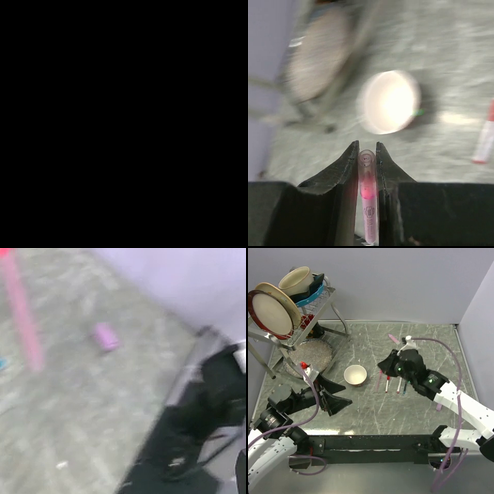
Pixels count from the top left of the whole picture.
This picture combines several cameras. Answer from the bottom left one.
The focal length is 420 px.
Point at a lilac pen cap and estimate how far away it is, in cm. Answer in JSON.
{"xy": [105, 337], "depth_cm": 64.2}
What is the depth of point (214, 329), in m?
0.85
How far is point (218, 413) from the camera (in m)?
0.56
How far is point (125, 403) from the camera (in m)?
0.60
